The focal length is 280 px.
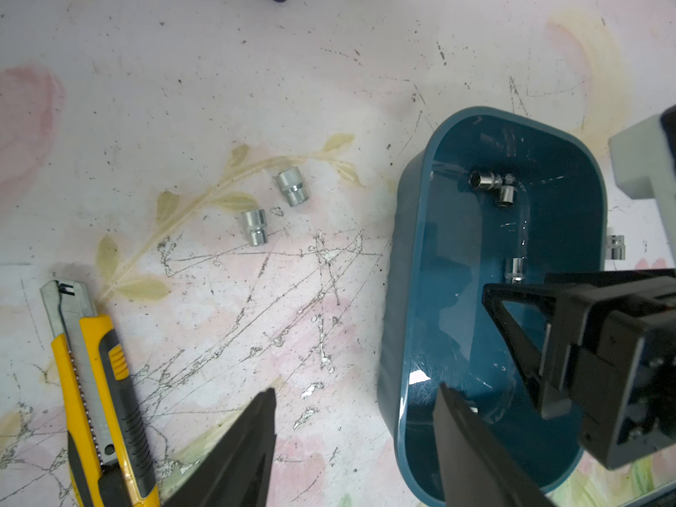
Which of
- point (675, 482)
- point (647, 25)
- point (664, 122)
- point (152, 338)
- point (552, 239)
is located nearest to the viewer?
point (664, 122)

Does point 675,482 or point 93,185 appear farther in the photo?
point 675,482

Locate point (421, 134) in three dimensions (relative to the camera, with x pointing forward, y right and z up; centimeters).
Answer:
(24.2, 7.4, 9.7)

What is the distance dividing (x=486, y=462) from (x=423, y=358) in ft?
0.612

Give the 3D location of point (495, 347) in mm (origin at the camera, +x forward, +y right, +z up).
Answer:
(260, 149, -83)

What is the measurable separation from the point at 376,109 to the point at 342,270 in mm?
127

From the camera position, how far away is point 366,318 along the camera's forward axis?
9.17 inches

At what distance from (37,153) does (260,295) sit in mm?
153

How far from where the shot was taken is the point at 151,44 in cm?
19.3

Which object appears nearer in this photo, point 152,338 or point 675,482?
point 152,338

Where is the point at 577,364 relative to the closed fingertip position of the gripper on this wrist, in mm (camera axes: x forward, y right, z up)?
(28, 104, 0)

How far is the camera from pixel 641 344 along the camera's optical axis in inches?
3.96

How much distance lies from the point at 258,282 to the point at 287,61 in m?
0.156

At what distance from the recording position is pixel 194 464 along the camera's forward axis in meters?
0.205

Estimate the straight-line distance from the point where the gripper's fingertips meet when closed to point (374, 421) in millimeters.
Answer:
164

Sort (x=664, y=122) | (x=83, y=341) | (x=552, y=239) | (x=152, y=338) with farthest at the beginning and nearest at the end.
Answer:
(x=552, y=239) → (x=152, y=338) → (x=83, y=341) → (x=664, y=122)

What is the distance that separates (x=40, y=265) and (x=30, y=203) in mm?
35

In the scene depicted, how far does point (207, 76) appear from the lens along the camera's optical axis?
0.662 ft

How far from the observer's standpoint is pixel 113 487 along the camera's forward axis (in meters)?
0.177

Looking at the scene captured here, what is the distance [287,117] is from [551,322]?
8.23 inches

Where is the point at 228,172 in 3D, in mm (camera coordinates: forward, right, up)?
(207, -76, 54)

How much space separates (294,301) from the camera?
219mm

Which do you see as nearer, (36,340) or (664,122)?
(664,122)

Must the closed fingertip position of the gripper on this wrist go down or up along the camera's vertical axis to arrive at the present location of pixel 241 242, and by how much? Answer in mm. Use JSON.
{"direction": "up", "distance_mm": 56}

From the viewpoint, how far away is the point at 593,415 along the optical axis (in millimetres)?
118

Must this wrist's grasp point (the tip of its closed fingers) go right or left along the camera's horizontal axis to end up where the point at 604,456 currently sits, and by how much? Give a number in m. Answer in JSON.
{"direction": "right", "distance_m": 0.107}

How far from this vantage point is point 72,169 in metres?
0.185
